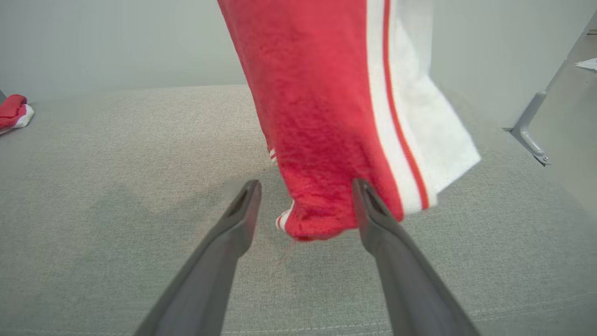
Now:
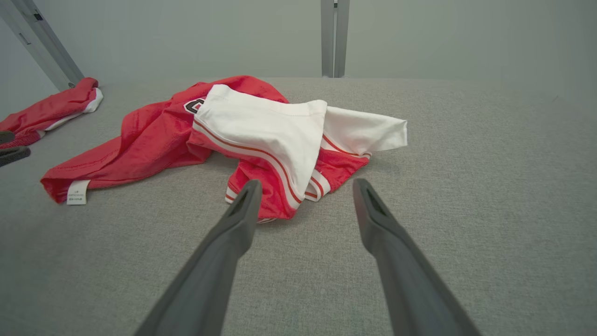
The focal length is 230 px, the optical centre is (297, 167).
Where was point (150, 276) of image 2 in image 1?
[98, 258]
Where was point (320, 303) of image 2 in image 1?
[252, 252]
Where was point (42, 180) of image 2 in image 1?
out of view
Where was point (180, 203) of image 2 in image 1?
[123, 194]
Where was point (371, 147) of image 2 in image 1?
moved
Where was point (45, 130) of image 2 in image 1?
out of view
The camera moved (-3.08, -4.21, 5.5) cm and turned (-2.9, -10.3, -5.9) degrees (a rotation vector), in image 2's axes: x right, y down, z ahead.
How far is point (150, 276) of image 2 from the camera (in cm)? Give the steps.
In image 1: (98, 258)
Lens distortion: too large to triangulate
Depth: about 21.7 cm
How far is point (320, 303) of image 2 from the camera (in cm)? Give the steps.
In image 1: (252, 252)
Lens distortion: small
Corrected for the turn = (252, 252) rotated by (2.9, 10.3, 5.9) degrees = (287, 235)
Disparity in y = 235 - 303 = -68 px
Pixels from centre = 235 - 167 = 68 px
Depth = (focal length * move down - pixels from centre * move ahead) / disparity = (230 * (-4.21) - 68 * 5.5) / (-68) = (-968.3 - 374) / (-68) = -1342.3 / (-68) = 19.7 cm
